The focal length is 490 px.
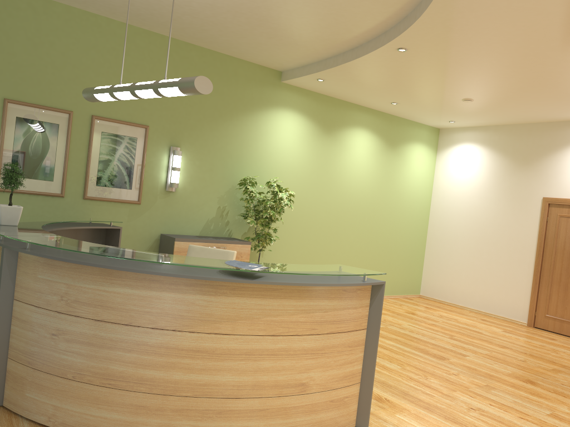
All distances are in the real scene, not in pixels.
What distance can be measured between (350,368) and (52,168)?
4.12m

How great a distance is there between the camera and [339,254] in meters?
8.39

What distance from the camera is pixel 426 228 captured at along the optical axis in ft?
31.9

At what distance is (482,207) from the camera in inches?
349

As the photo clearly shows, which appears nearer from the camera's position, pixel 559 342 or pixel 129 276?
pixel 129 276

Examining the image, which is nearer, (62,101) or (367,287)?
(367,287)

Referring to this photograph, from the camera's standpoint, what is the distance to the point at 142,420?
9.62 ft

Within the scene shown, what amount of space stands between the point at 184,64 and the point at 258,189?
2023 millimetres

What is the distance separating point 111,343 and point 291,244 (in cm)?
496

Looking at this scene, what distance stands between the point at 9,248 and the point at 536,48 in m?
4.94

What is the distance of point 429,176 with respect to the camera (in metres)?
9.65

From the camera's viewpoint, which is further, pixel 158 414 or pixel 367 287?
pixel 367 287

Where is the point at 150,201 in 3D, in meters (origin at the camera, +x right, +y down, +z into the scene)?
(-1.72, -0.15, 6.33)

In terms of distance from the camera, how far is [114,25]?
5890 mm

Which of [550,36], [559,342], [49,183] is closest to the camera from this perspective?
[550,36]

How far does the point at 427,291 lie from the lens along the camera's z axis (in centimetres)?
966

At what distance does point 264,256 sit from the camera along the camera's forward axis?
294 inches

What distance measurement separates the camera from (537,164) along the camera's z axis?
26.6 feet

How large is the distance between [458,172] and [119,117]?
20.5ft

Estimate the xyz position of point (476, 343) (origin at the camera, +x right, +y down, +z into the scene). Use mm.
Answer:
(2507, 1711, 6472)

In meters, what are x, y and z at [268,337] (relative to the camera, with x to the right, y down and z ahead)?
(-0.10, 0.76, 3.05)

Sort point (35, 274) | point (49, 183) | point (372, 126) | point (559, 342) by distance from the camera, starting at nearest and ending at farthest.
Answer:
point (35, 274) → point (49, 183) → point (559, 342) → point (372, 126)

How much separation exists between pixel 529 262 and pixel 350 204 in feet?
10.1
